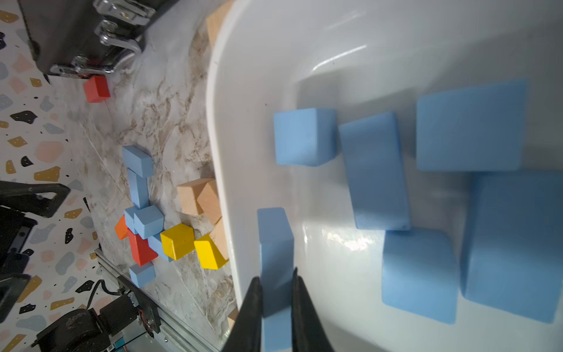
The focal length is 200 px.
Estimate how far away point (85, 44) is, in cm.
22.3
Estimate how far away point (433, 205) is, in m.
0.11
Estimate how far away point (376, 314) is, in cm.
14.3
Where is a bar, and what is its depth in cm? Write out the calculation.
Pixel: (273, 237)
Endpoints: (260, 280), (292, 279)
Size in pixels = √((292 - 260)² + (280 - 279)²) = 32 px
Actual size ≈ 1.4 cm
Distance = focal length · actual size / size in pixels = 200 · 1.4 / 32 = 8.8 cm
